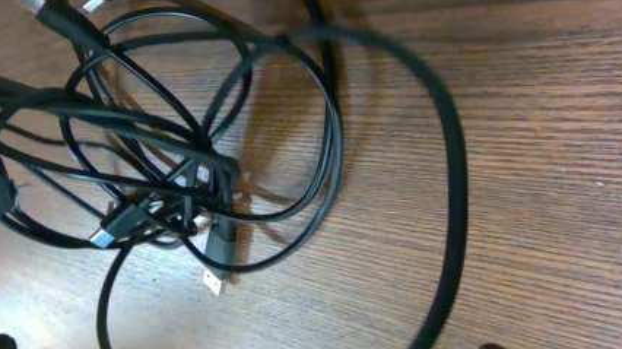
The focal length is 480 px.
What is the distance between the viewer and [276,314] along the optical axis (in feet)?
0.729

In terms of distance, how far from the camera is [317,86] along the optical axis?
0.167 m

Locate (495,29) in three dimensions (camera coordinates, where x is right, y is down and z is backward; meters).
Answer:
(0.048, -0.038, -0.134)

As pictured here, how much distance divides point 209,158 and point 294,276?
6.4 cm

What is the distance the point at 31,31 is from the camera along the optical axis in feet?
0.795

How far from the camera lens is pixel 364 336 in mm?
198

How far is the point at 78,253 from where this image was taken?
308mm

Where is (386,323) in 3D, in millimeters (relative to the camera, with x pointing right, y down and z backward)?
(29, 59, -190)

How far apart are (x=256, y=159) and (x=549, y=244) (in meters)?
0.106

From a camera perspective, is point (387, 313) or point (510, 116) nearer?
point (510, 116)

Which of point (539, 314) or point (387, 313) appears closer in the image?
point (539, 314)

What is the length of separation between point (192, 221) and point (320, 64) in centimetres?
9.1

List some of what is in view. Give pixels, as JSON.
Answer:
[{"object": "cables", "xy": [170, 178]}]

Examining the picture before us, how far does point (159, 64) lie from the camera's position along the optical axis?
0.202m

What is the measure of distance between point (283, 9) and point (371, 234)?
0.280ft

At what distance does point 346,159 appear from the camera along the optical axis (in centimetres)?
17.2

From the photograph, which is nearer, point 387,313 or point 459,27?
point 459,27

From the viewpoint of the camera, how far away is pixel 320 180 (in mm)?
179
